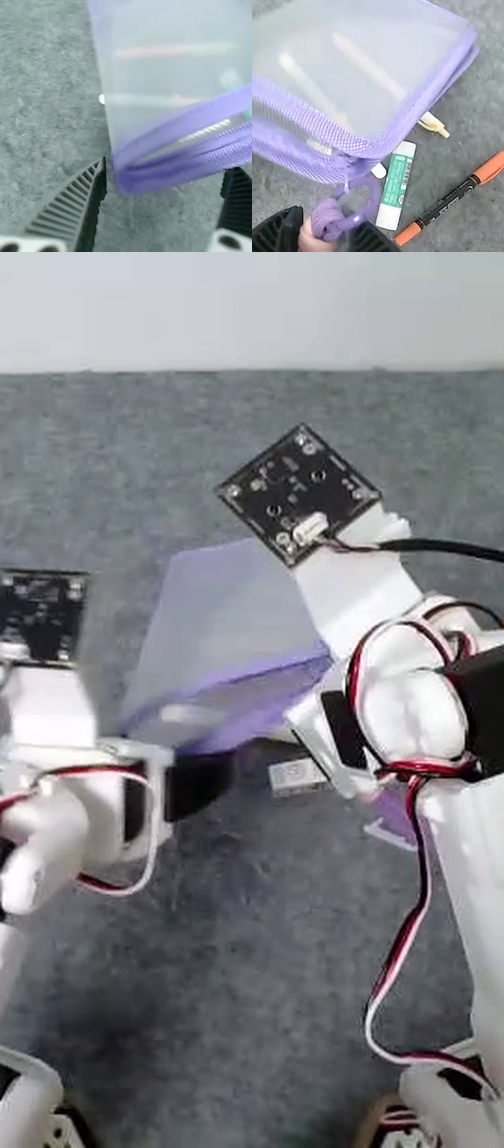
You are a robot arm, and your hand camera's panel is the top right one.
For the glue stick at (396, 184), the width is 0.021 m.
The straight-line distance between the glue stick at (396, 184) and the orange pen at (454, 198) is 0.059 m.
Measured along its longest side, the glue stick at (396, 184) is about 0.085 m.
